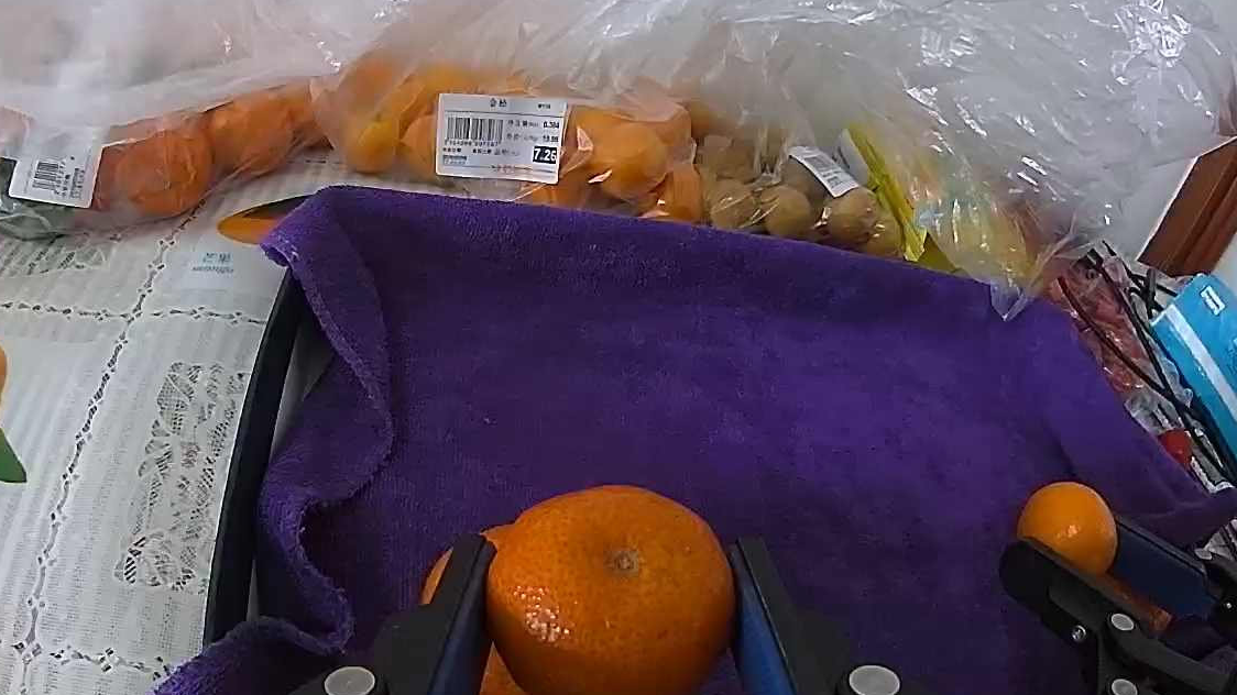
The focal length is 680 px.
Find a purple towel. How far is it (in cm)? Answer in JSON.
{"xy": [850, 409], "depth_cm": 24.3}
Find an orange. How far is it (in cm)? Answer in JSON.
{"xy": [611, 598], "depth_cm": 9.4}
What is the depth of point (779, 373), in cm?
24.7
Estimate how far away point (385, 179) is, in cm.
27.6
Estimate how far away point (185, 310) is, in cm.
19.7
